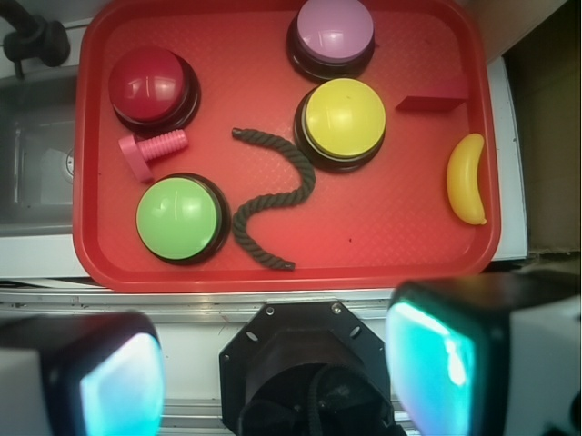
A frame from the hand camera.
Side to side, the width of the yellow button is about 2.8 in.
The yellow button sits 10.3 in from the camera.
